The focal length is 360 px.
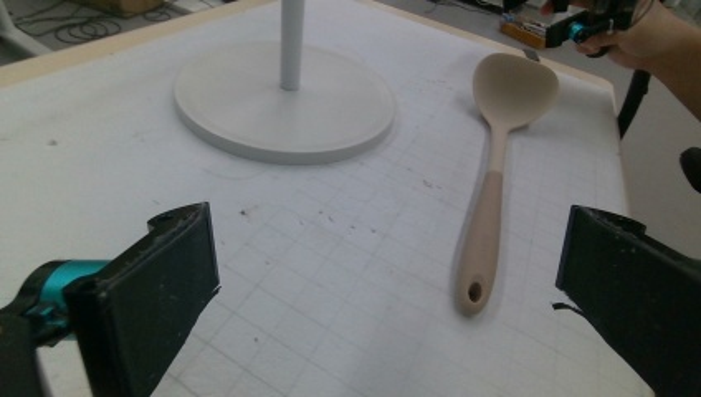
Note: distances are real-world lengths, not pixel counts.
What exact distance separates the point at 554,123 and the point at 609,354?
0.943 ft

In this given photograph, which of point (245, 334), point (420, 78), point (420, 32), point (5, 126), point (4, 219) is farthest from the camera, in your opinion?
point (420, 32)

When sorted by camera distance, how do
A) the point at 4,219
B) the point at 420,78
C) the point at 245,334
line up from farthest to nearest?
the point at 420,78 → the point at 4,219 → the point at 245,334

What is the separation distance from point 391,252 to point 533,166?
0.630 feet

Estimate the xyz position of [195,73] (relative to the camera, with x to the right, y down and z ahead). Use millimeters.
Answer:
(-147, -118, 338)

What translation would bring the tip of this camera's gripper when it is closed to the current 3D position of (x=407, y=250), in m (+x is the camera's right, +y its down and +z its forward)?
(0.029, 0.028, 0.128)

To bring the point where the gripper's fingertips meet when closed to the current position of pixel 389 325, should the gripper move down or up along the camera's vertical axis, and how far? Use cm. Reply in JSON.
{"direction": "down", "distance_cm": 6.3}

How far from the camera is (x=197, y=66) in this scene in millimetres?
348

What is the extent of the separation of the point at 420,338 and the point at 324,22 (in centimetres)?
47.9

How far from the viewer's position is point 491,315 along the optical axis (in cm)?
21.7

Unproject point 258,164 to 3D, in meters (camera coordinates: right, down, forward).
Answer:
(-0.072, -0.027, 0.280)

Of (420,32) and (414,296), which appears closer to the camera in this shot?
(414,296)

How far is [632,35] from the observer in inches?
15.00

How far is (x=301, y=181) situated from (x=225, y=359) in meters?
0.14

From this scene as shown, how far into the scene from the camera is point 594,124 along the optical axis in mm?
432

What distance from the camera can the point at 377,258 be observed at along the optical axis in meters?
0.23

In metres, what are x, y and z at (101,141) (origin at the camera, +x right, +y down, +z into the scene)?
(-0.189, -0.043, 0.270)

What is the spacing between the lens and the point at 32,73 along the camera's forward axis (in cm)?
31.9

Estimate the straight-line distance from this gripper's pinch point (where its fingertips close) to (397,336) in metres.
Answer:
0.11

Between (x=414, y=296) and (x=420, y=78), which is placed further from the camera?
(x=420, y=78)

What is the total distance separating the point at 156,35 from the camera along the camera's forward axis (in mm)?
410

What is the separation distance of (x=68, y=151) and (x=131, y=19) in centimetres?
207.0

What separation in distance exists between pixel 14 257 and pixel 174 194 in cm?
8.8

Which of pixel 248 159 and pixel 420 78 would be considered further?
pixel 420 78

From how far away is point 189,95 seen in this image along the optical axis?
0.31m

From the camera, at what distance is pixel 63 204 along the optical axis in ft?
0.73

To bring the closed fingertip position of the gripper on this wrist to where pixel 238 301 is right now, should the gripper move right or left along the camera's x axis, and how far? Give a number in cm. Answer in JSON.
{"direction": "left", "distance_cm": 7.1}
